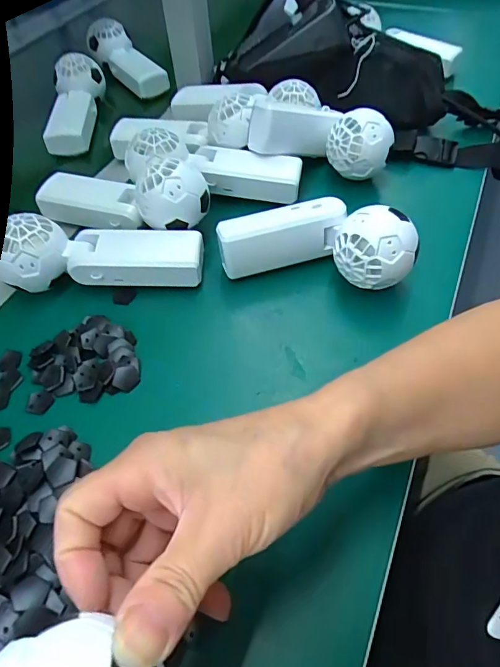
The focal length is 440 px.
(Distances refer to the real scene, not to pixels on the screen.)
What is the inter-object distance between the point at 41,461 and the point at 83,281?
150 millimetres

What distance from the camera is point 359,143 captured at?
40.7 cm

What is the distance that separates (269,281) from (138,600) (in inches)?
10.74

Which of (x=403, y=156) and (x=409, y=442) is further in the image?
(x=403, y=156)

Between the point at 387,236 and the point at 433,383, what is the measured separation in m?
0.140

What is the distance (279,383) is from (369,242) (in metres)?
0.122

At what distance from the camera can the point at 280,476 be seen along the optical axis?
0.550 feet

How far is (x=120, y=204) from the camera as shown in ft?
1.297

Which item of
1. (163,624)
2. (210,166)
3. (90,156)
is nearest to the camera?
(163,624)

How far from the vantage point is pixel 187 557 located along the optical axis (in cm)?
15.5

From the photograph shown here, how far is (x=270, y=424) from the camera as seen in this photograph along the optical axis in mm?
184

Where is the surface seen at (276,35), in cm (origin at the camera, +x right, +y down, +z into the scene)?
(3.3, -37.4, 55.0)

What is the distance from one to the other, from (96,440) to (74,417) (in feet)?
0.084

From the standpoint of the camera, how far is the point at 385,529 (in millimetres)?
263

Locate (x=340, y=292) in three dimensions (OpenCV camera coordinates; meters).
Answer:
(0.075, -0.034, 0.365)

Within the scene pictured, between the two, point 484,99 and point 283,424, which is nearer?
point 283,424

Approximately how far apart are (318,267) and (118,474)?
0.260 meters

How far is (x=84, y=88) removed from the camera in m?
0.558

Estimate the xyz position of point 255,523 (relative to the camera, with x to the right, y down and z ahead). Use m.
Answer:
(0.002, 0.070, 0.161)

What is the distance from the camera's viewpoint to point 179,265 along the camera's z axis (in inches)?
13.84

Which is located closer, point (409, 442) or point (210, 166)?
point (409, 442)

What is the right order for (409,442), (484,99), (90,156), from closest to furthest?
1. (409,442)
2. (90,156)
3. (484,99)

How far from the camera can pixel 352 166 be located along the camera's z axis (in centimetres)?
42.4
